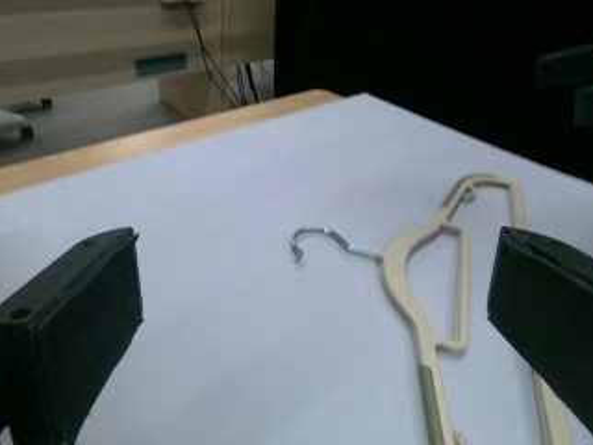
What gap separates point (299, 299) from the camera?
316mm

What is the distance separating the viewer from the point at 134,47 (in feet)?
4.51

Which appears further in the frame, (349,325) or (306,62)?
(306,62)

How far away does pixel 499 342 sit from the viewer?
0.30 meters

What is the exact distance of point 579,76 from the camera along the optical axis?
324 mm

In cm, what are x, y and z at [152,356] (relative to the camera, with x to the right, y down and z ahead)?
(-9.6, 8.9, 26.1)

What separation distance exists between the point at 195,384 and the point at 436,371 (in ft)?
0.52

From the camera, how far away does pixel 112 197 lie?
1.298 feet

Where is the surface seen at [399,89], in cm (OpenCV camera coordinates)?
(31.6, -41.1, 126.5)

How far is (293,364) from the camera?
270mm

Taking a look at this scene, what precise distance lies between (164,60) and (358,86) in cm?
72.6

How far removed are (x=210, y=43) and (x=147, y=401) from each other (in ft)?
5.15

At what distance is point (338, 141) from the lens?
54.8cm

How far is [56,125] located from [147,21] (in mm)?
758

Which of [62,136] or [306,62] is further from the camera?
[62,136]

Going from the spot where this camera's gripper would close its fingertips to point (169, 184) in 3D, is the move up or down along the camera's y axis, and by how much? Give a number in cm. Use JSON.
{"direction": "up", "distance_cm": 4.9}

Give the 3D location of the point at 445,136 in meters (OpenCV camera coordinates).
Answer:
(0.215, -0.125, 0.596)

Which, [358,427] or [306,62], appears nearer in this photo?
[358,427]

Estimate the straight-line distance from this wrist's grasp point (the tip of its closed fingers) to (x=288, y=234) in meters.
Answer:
0.27

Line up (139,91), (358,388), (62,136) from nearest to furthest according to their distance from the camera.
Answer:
(358,388) < (62,136) < (139,91)

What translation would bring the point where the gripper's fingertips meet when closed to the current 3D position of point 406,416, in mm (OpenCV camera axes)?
(64, 111, 135)

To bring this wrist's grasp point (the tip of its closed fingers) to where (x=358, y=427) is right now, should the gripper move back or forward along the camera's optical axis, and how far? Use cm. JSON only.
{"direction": "forward", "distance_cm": 12.7}

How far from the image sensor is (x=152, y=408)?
9.21 inches

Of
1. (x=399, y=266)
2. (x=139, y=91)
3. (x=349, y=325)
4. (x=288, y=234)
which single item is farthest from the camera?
(x=139, y=91)

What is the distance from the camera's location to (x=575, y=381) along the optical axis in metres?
0.08

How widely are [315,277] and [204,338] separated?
0.349 ft

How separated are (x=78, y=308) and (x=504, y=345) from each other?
1.016 ft
